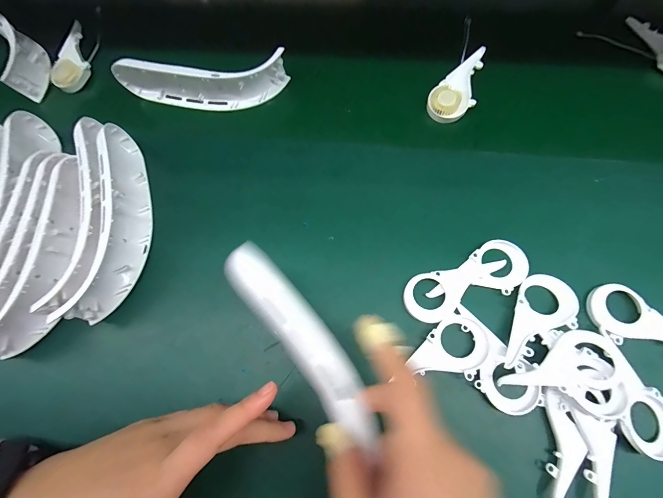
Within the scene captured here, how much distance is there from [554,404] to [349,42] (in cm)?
109.7

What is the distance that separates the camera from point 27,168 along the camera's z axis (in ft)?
1.001

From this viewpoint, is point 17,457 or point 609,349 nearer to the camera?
point 17,457

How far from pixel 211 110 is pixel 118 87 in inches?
5.85

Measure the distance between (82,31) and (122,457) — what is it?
0.517 metres

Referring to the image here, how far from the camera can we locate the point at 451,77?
361mm

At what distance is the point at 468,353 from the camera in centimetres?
26.6

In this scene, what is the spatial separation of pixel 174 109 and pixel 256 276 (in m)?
0.299

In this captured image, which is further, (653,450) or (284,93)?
(284,93)

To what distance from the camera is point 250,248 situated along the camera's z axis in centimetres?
22.6

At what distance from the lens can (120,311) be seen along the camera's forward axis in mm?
303

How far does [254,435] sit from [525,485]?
0.687 feet

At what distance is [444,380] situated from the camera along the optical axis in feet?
0.850

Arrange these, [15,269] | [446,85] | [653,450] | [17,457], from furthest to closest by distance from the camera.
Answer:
[446,85], [15,269], [653,450], [17,457]

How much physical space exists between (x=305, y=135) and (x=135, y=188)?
0.634 ft

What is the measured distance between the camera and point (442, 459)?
0.502 ft

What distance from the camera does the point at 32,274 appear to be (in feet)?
0.919

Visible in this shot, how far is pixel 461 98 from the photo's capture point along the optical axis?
353mm

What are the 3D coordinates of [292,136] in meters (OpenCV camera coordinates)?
(-0.044, -0.127, 0.353)

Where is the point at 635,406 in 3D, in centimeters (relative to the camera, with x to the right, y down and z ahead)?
(24.0, 12.4, 24.7)

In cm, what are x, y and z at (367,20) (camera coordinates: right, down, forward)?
(11.1, -69.6, 95.6)

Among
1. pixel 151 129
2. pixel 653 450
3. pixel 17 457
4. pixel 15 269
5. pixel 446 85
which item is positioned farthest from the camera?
pixel 151 129

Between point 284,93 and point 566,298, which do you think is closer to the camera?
point 566,298
